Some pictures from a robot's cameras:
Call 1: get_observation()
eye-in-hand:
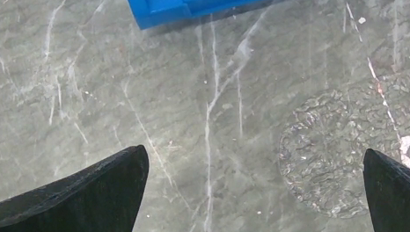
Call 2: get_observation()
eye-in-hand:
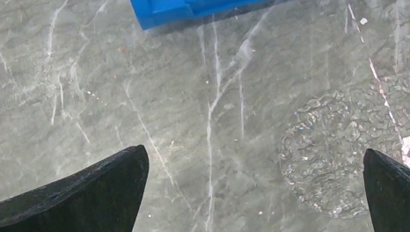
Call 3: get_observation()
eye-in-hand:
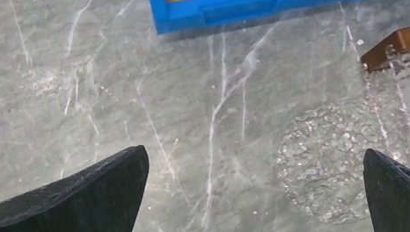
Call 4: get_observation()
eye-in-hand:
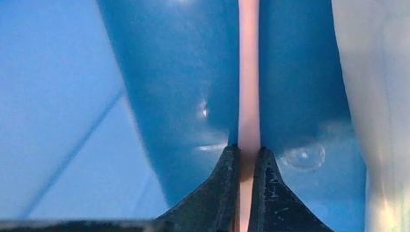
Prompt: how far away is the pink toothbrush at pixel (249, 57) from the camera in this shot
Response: ~5.0 inches

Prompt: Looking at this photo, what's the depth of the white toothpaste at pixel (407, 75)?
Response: ~4.2 inches

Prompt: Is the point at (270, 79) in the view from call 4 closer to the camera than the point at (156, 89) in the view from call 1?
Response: yes

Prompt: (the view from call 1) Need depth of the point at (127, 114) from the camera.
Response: ~13.6 inches

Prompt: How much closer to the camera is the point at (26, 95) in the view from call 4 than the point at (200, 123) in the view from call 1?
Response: 9.7 inches

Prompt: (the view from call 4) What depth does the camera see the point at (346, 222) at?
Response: ~6.3 inches

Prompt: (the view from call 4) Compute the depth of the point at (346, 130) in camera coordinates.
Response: ~5.4 inches

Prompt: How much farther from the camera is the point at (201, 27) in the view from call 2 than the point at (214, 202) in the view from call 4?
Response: 10.3 inches

